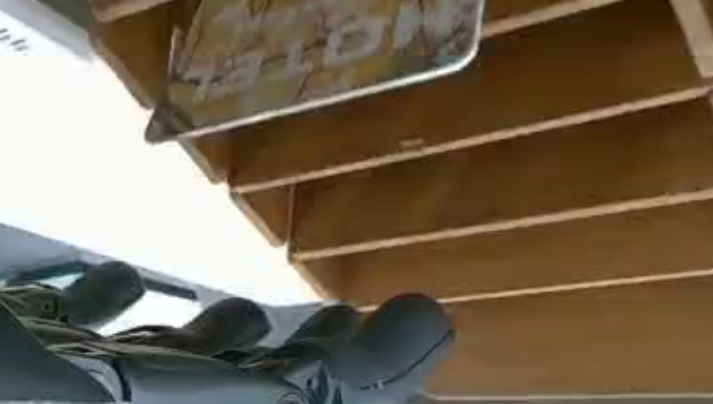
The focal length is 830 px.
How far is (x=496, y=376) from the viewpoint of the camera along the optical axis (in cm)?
22.7

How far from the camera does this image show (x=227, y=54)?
128 mm

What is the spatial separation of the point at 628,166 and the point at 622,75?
2.5 centimetres

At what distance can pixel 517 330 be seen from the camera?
8.98 inches

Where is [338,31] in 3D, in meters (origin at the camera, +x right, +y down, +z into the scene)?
(-0.003, -0.024, 0.117)

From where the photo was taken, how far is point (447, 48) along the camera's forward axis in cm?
10.4

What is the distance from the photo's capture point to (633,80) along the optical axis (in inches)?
5.97

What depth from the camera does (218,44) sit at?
0.429 feet

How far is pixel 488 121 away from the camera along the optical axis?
0.163 meters

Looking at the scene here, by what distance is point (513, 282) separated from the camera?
20.2cm

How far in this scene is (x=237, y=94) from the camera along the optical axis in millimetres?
119

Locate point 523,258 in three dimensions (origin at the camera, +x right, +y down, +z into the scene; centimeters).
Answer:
(3.8, 1.3, 20.3)

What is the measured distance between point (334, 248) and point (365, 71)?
96mm

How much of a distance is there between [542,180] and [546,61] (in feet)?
0.095

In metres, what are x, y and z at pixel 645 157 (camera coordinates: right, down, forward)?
(0.056, -0.009, 0.172)

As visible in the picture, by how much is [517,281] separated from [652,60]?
68 mm
